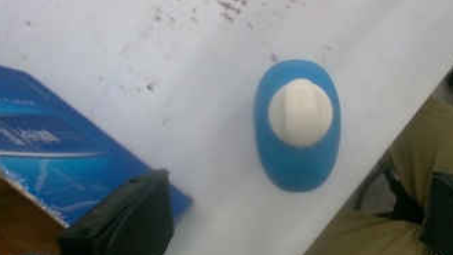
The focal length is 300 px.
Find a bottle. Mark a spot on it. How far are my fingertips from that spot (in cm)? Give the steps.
Where the fingertips would meet: pixel (292, 182), depth ≈ 11.4 cm
Bottle: pixel (295, 166), depth ≈ 17.4 cm
Ahead = object depth − fingertip depth = 17.4 − 11.4 = 6.0 cm
Right of the fingertips ≈ 0.7 cm
Down from the fingertips ≈ -0.6 cm
Total distance = √(ahead² + right² + down²) = √(6.0² + 0.7² + (-0.6)²) = 6.1 cm
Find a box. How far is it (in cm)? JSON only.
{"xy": [40, 153], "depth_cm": 22.4}
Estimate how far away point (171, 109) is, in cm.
34.1
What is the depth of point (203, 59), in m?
0.334
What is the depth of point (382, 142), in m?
0.338
